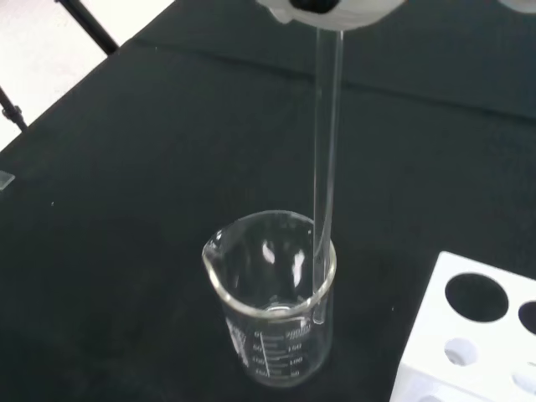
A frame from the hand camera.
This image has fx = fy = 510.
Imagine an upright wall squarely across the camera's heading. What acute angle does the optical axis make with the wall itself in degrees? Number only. 42
